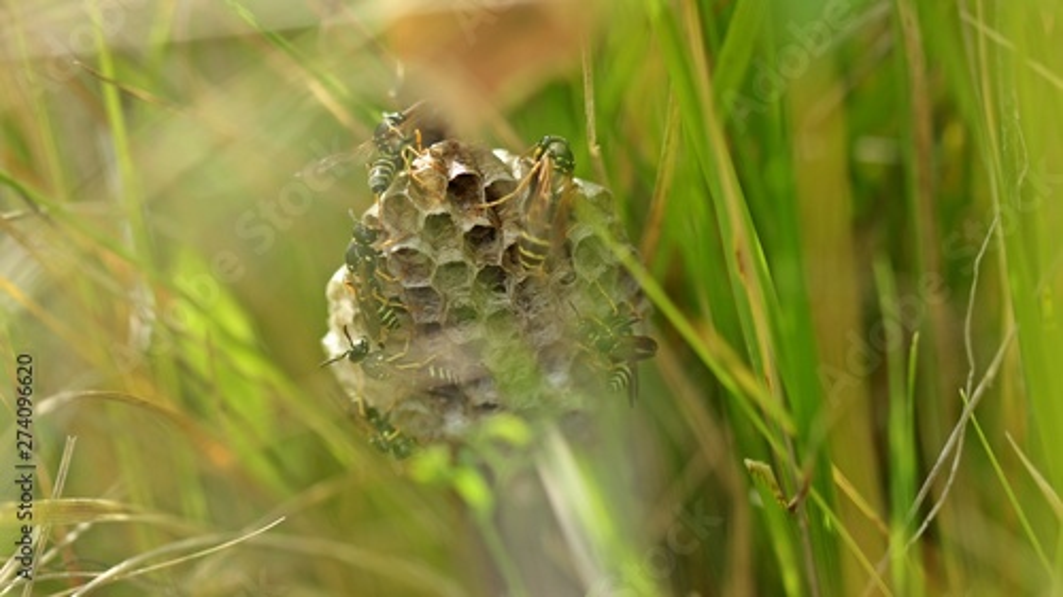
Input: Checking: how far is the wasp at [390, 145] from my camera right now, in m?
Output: About 0.268 meters
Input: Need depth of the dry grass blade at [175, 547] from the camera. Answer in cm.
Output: About 30.4 centimeters
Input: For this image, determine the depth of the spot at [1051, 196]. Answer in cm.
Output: About 27.2 centimeters
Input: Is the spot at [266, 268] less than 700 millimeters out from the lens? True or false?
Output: True
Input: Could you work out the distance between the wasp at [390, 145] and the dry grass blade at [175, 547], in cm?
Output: About 8.6 centimeters
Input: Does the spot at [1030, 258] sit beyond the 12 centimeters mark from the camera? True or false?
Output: True
